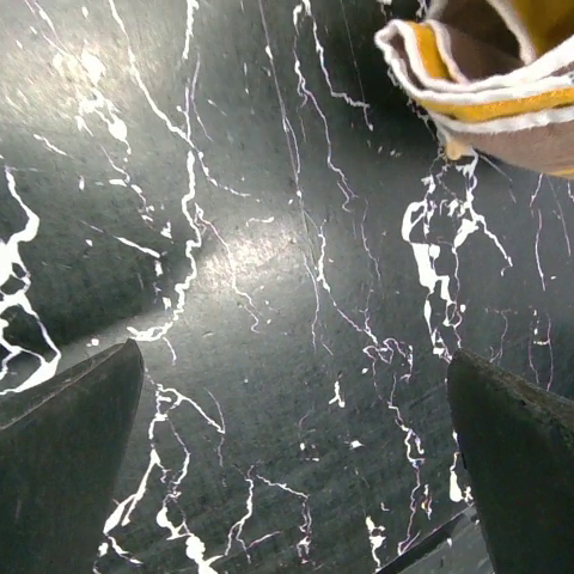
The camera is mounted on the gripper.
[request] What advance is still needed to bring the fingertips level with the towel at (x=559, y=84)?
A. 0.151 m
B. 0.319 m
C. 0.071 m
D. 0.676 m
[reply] C. 0.071 m
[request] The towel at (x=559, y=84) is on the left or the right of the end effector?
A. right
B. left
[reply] A. right
